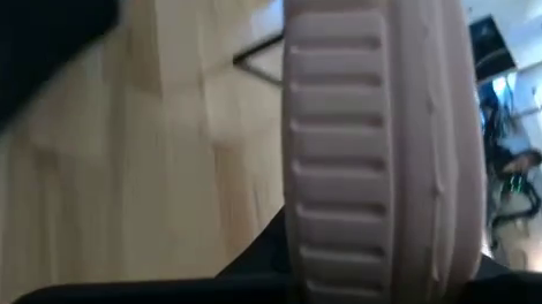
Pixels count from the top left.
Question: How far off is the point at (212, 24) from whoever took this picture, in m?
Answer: 0.35 m

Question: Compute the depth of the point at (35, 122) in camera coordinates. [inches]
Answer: 7 in

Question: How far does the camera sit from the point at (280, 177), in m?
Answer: 0.36 m

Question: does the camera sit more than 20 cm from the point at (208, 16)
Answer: Yes

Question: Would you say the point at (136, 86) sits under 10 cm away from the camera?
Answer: No

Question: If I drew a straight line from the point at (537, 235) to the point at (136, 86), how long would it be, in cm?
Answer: 408 cm

